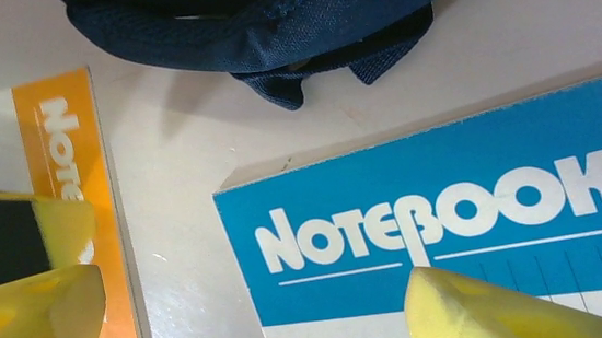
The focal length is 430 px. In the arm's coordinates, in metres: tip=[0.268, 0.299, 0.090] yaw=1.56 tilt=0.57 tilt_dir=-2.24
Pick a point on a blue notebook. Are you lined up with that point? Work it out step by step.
Blue notebook: at (427, 233)
Where the gripper would land: (345, 200)
Offset right in the image: about 0.029 m
Offset up in the image: about -0.008 m
Image right, in the arm's axes = (cos(yaw), sin(yaw)) = (cos(1.56), sin(1.56)) = (0.011, 1.000)
Image up, in the arm's axes = (-sin(yaw), cos(yaw)) = (-1.000, 0.011)
Move = offset right * image right + offset up * image up = 0.029 * (0.011, 1.000) + (-0.008) * (-1.000, 0.011) = (0.008, 0.029) m
New position = tip + move = (0.268, 0.299) + (0.008, 0.029) = (0.276, 0.328) m
Length of the move = sqrt(0.008^2 + 0.029^2) = 0.030 m
Lined up (within 0.02 m)? 0.030 >= 0.02, so no
